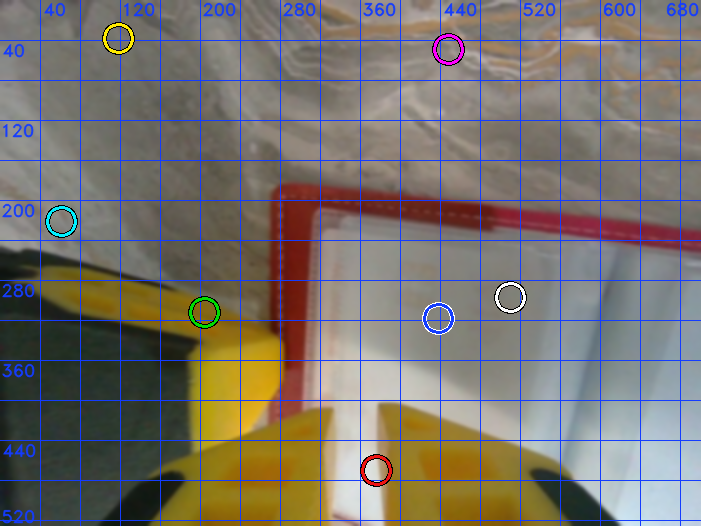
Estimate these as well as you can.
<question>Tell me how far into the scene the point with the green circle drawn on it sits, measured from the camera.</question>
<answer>4.6 inches</answer>
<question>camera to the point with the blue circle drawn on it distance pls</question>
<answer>4.3 inches</answer>
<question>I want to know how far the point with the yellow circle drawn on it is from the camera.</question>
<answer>5.1 inches</answer>
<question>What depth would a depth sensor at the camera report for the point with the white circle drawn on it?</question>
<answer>3.9 inches</answer>
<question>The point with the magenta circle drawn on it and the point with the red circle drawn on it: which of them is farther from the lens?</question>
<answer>the point with the red circle drawn on it</answer>
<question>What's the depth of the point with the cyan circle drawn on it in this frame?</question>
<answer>6.3 inches</answer>
